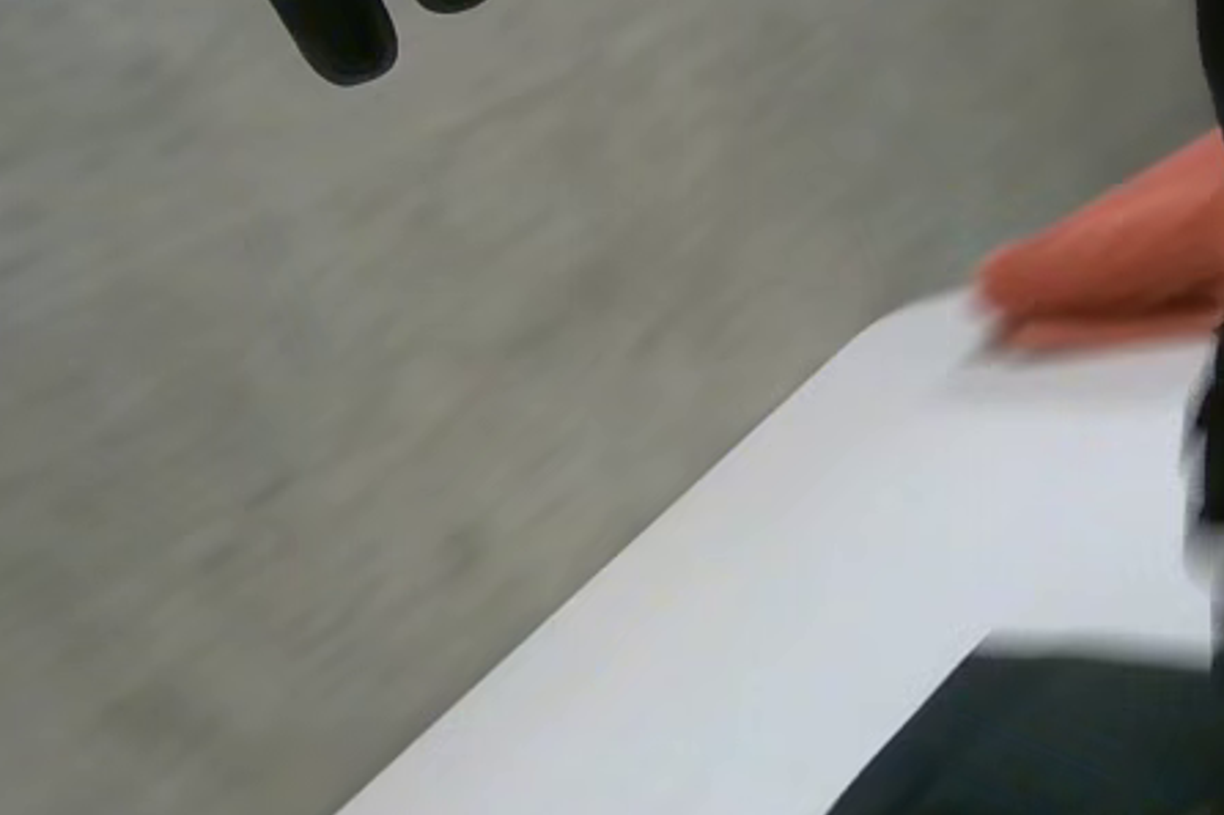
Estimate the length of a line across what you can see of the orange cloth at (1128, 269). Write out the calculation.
Actual size ~ 9.1 cm
Endpoints: (1092, 204), (1166, 336)
Apparent size = sqrt((1166 - 1092)**2 + (336 - 204)**2) = 151 px
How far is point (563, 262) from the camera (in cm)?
75.3
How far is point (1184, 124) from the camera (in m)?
1.463
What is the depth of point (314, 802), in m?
0.585
